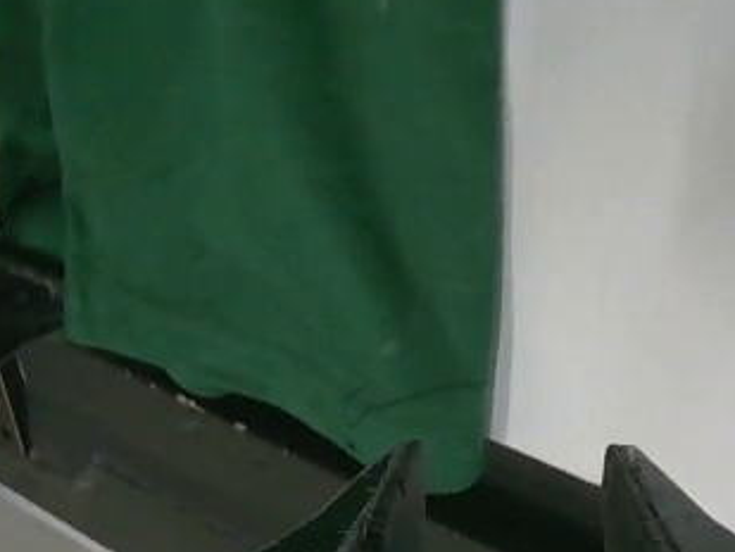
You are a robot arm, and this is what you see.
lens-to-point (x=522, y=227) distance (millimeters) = 234
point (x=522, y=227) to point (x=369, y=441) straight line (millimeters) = 84
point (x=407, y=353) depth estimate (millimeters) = 258
